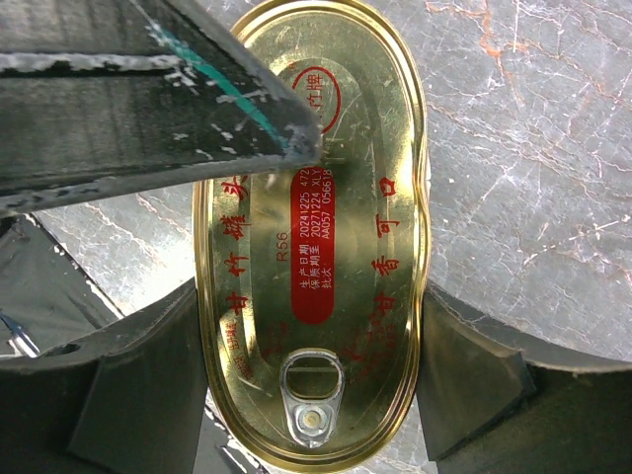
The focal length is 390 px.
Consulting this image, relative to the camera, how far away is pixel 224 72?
0.078m

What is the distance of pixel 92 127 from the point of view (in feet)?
0.239

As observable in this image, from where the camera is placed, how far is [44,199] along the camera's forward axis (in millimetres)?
68

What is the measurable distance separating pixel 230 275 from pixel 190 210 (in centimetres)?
15.4

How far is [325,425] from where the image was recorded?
119mm

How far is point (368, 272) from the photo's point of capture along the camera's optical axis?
11.8 cm

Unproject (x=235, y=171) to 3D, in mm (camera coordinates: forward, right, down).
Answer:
(86, -18, -15)

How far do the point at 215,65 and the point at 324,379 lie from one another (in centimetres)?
9.2

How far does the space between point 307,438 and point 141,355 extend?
2.57 inches

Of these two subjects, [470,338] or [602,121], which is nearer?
[470,338]

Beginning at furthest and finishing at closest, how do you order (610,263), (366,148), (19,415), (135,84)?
1. (610,263)
2. (366,148)
3. (135,84)
4. (19,415)

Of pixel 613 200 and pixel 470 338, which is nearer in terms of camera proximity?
pixel 470 338

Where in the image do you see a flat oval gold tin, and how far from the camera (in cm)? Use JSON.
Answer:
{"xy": [311, 227], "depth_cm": 11.8}

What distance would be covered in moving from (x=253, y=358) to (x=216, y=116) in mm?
74

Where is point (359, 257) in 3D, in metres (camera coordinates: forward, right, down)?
(0.118, 0.014, 0.006)

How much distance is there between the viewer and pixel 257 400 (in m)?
0.120

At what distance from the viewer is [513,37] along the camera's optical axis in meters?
0.246

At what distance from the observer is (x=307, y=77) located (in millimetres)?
114
